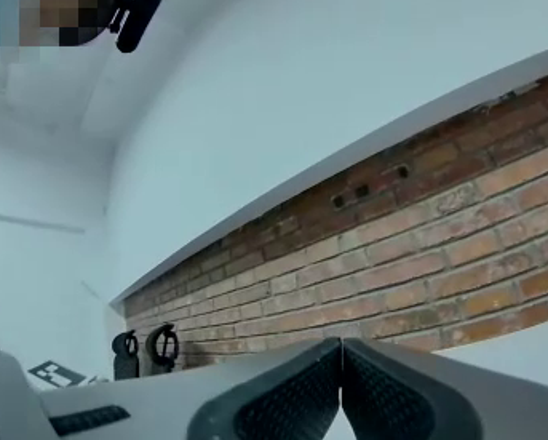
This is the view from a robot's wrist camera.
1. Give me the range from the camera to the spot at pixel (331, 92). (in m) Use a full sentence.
The spot at pixel (331, 92) appears at a camera distance of 0.550 m.
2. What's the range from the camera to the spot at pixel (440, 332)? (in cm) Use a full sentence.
The spot at pixel (440, 332) sits 41.5 cm from the camera.
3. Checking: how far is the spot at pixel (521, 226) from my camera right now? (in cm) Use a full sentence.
In this image, the depth of the spot at pixel (521, 226) is roughly 32.2 cm.
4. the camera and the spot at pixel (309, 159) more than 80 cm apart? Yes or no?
No
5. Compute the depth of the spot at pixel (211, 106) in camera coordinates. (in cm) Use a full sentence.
The depth of the spot at pixel (211, 106) is 100.0 cm.
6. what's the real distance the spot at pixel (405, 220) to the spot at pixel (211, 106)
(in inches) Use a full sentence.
Taking depth into account, the spot at pixel (405, 220) and the spot at pixel (211, 106) are 35.4 in apart.
